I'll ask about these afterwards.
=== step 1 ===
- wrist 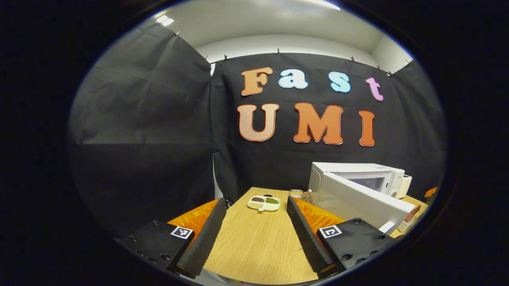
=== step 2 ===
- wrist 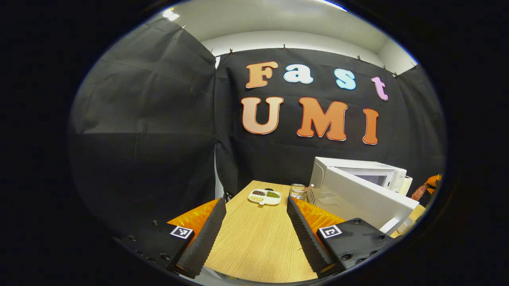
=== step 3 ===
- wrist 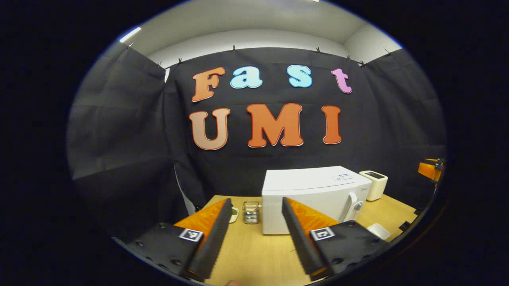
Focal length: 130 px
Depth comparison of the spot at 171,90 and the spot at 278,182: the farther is the spot at 171,90.
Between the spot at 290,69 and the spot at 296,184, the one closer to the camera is the spot at 296,184.
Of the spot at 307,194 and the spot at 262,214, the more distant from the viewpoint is the spot at 262,214.
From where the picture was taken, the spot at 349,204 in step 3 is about 31.2 centimetres away.
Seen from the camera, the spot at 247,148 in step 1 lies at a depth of 98.7 centimetres.
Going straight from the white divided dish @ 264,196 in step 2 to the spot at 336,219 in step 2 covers 56.1 centimetres.
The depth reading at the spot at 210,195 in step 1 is 99.1 centimetres.
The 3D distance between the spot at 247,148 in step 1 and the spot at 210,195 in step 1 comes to 58.4 centimetres.
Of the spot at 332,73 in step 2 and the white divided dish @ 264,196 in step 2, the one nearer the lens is the white divided dish @ 264,196 in step 2.
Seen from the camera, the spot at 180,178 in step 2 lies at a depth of 70.5 centimetres.
